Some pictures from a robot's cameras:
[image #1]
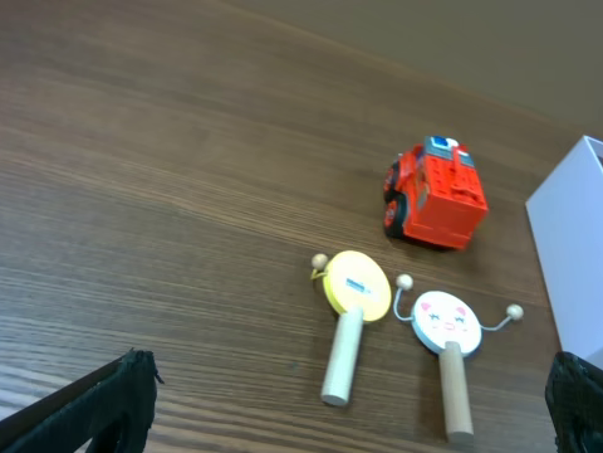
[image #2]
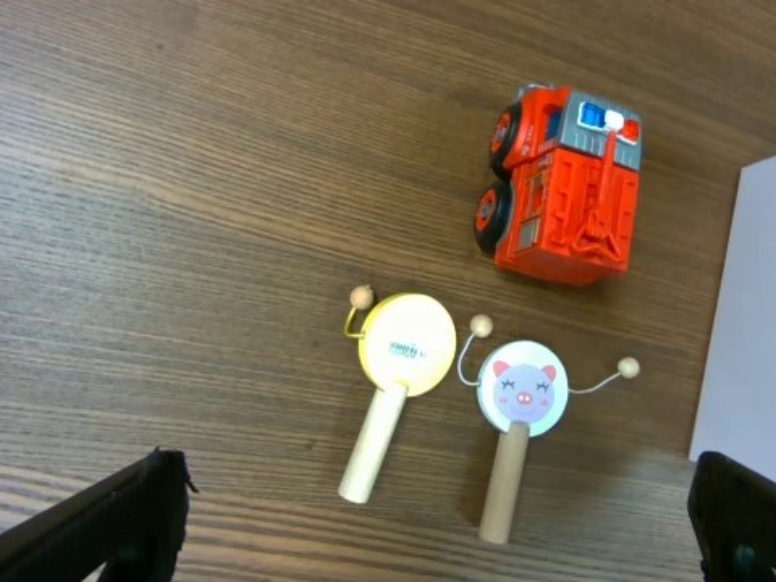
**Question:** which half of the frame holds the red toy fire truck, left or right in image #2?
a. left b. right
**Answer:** b

